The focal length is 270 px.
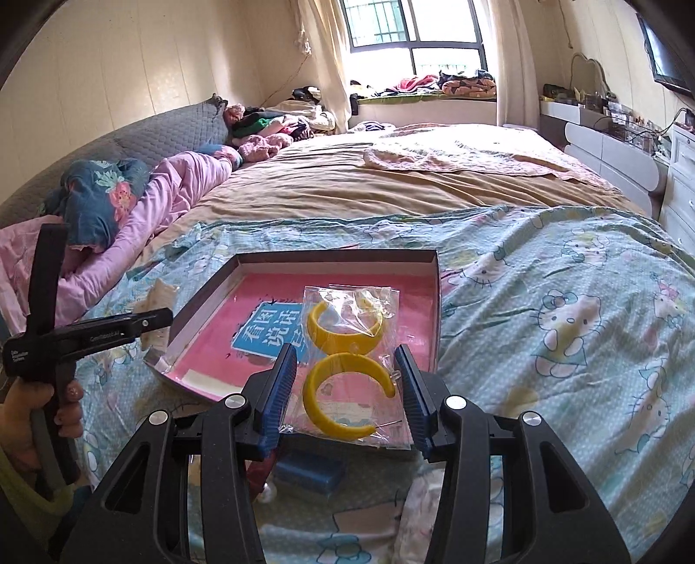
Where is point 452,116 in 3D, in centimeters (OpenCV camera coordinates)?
(106.9, -168.2, 209.9)

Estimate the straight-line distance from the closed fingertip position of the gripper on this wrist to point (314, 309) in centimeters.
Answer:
3.0

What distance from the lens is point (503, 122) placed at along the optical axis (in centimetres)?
184.0

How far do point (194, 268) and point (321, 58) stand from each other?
252.6 centimetres

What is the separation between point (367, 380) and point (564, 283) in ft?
0.974

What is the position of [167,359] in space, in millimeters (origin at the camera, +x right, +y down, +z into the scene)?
(-223, 92, 271)

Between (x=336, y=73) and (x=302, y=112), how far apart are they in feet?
1.932

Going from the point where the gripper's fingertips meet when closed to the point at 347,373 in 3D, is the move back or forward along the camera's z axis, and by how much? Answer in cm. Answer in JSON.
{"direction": "back", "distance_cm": 2.9}

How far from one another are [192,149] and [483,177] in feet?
5.978

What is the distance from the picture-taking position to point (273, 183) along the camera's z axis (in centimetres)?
85.9

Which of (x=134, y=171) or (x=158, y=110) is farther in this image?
(x=158, y=110)

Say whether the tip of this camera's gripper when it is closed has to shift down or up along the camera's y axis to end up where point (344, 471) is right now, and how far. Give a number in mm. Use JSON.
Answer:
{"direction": "down", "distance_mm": 101}

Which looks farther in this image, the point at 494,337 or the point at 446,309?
the point at 446,309

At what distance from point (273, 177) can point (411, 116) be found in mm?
2075

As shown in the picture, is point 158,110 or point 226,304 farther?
point 158,110

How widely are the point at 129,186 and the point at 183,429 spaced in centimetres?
83.9

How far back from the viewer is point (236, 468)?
0.156 ft

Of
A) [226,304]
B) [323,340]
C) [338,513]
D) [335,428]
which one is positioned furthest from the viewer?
[226,304]

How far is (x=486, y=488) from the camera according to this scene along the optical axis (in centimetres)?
4.0

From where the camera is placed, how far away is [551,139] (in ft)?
5.174

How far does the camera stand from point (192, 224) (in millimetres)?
744

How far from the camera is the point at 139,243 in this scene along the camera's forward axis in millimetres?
634

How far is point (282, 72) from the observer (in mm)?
2129

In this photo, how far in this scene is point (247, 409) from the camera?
0.070 meters

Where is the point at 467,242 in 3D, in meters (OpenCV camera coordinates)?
(0.176, -0.062, 0.354)

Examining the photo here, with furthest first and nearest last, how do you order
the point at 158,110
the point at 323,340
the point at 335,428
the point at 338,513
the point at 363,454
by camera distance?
the point at 158,110 > the point at 363,454 > the point at 338,513 > the point at 323,340 > the point at 335,428

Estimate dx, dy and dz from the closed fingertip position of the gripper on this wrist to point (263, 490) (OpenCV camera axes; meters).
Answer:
(-0.058, 0.106, 0.009)
